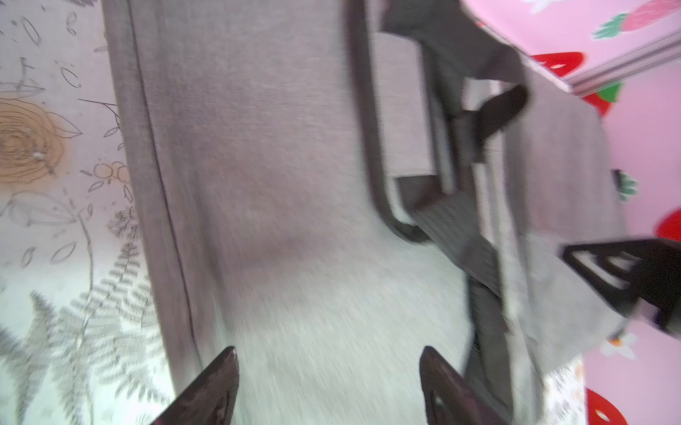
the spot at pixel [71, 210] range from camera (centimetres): 13
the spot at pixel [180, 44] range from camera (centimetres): 14
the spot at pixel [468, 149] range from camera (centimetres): 18
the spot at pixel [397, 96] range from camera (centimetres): 15
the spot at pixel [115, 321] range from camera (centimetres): 14
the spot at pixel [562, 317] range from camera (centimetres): 26
